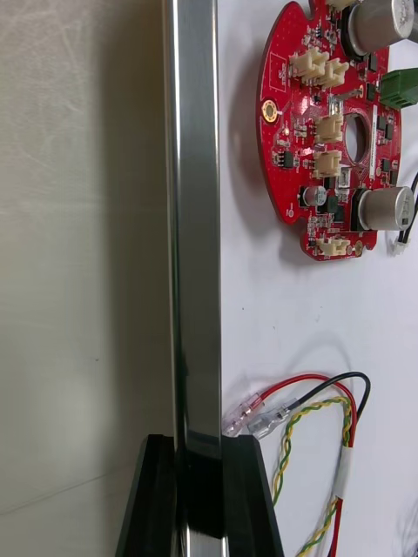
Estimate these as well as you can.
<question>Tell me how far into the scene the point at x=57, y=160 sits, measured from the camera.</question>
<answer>Approx. 101 mm</answer>
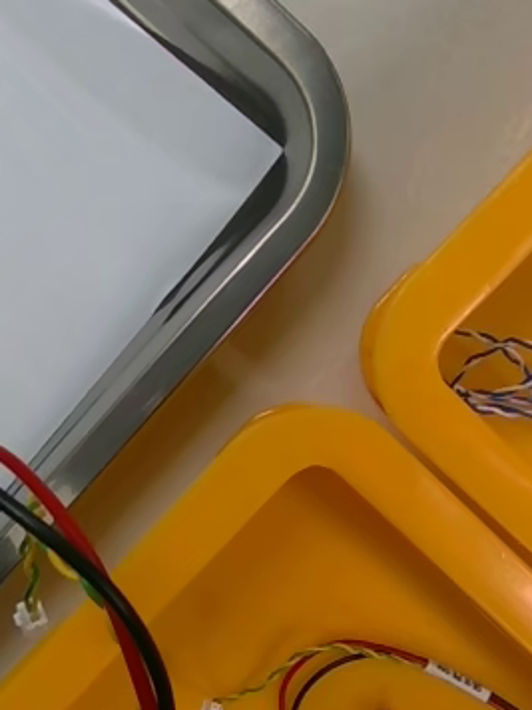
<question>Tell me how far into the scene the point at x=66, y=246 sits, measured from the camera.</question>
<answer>Approx. 247 mm</answer>
